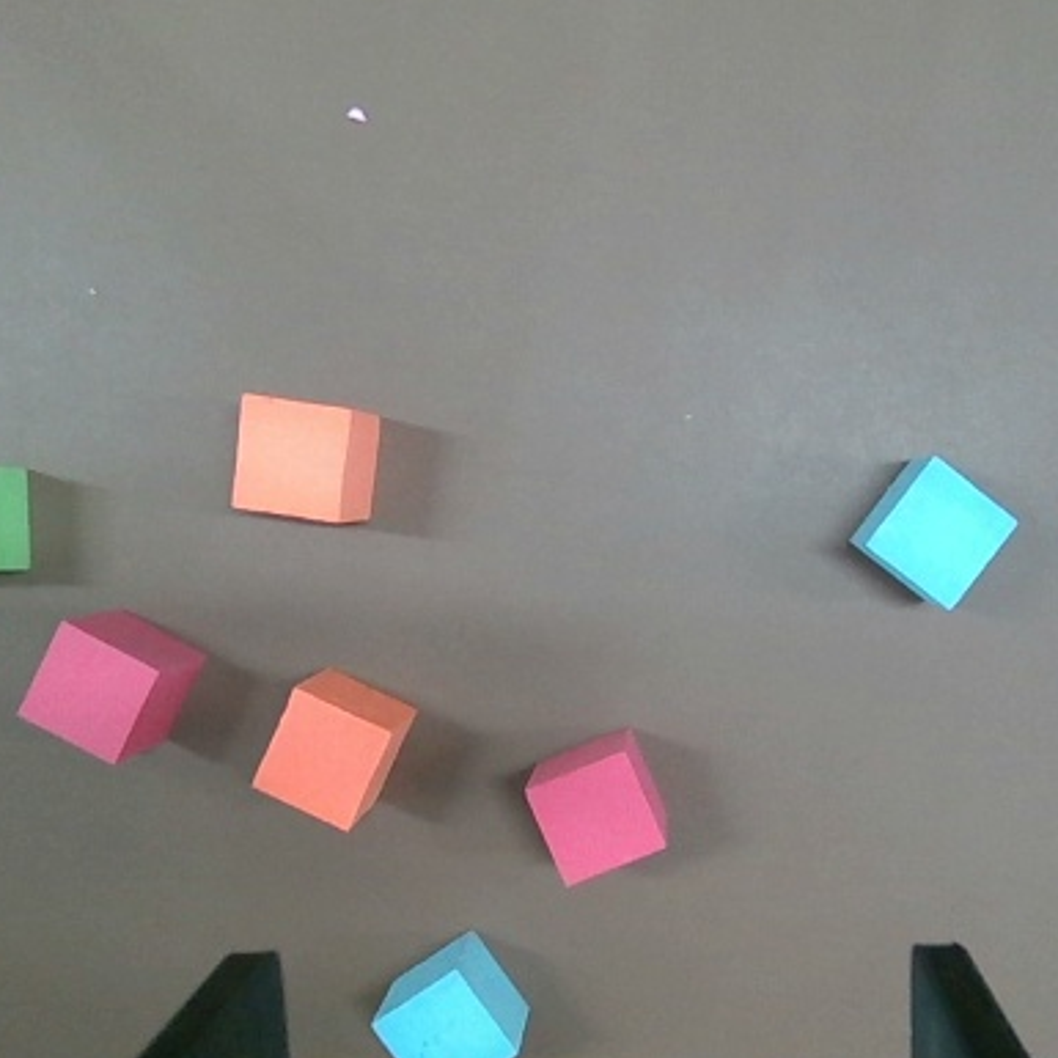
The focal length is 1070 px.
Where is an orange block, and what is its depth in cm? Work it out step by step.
Pixel: (339, 735)
Edge pixels: (305, 809), (363, 685)
Size in pixels = √((363 - 305)² + (809 - 685)²) = 137 px
Physical size ≈ 7.5 cm
Distance from the camera = focal length · physical size / size in pixels = 1070 · 7.5 / 137 = 58.6 cm
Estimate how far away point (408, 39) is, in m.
0.604
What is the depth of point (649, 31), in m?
0.603
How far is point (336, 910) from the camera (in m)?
0.645
